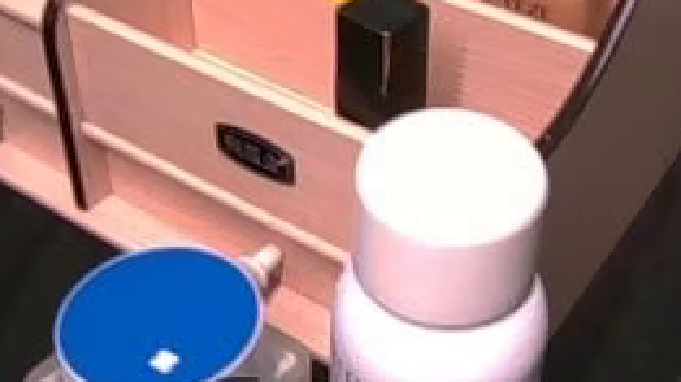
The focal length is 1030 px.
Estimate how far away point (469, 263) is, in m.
0.17
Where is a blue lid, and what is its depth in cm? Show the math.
Position in the image: (157, 320)
Endpoints: (58, 322), (261, 322)
Span in the image = 261 - 58 = 203 px
Physical span ≈ 5.3 cm
Depth = focal length × physical span / span in the image = 1030 × 5.3 / 203 = 26.9 cm
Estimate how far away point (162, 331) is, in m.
0.27
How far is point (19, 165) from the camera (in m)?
0.39
